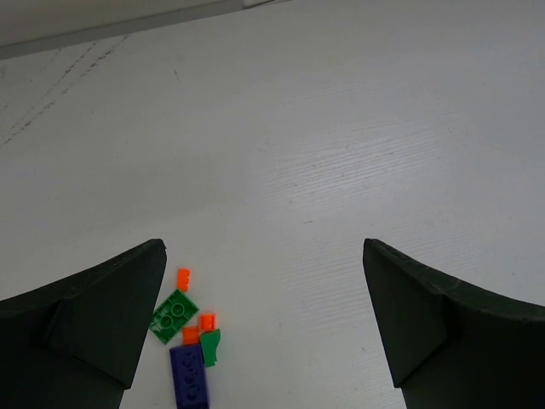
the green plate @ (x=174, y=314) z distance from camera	333 millimetres.
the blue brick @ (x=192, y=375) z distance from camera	336 millimetres.
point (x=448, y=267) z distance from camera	372 millimetres.
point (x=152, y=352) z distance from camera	345 millimetres.
